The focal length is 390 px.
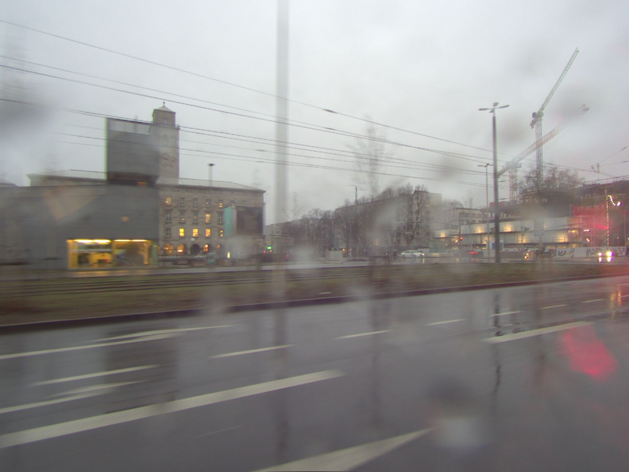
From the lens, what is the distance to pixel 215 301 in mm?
9590

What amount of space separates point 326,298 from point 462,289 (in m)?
5.32

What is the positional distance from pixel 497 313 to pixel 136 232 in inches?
1383

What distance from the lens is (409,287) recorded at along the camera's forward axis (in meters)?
12.1

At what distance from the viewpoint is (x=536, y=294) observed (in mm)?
18671

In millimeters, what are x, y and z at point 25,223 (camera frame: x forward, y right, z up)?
(32639, -24461, 1000)

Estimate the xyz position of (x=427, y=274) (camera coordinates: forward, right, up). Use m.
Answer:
(17.29, 5.05, -1.65)

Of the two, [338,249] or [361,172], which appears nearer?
[361,172]

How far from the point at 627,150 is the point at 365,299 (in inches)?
1087

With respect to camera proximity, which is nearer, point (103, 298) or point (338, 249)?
point (103, 298)

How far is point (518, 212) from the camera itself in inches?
1379

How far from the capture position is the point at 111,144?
36.0m

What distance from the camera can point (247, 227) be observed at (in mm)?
58547

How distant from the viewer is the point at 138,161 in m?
37.0

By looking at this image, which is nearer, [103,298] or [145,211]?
[103,298]

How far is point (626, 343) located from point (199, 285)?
98.4ft

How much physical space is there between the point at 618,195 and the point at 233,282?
94.2ft

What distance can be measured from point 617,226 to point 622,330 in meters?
7.09

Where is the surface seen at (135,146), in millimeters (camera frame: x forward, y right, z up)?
(36940, -17093, 8199)

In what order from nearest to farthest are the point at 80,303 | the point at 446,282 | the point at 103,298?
1. the point at 80,303
2. the point at 103,298
3. the point at 446,282

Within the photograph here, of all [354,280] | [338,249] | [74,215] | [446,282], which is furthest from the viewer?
[338,249]

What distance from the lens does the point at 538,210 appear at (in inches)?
739

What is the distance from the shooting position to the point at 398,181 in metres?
13.4
